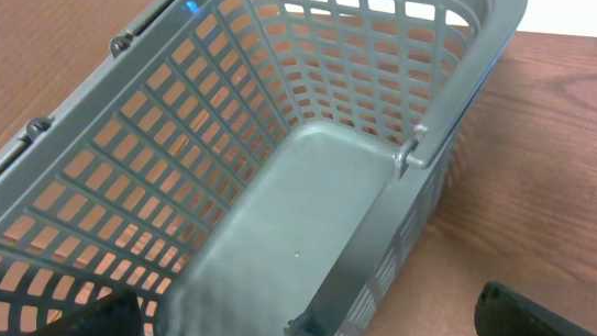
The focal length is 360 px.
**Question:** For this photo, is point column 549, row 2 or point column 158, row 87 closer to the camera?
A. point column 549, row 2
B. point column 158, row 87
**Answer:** B.

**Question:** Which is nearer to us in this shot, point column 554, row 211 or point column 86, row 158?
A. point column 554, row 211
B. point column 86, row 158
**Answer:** B.

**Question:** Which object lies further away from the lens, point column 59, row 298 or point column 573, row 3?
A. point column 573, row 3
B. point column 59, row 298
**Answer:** A.

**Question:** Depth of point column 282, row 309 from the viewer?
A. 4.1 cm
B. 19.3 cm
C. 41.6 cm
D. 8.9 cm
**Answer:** C.

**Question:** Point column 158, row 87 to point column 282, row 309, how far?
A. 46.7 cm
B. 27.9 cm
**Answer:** B.

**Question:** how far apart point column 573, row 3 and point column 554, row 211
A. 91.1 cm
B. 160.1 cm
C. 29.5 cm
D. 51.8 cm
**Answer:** C.

